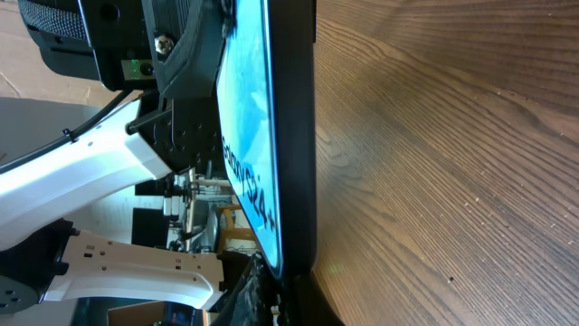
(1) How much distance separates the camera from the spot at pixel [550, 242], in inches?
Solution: I'd estimate 7.7 in.
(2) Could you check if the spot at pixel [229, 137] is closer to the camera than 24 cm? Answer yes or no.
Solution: Yes
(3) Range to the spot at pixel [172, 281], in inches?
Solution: Looks like 14.5 in.
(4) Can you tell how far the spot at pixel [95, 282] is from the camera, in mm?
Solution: 322 mm.
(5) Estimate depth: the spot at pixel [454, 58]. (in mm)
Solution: Maybe 272 mm.
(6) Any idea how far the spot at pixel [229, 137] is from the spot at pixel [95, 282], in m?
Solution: Approximately 0.329 m.
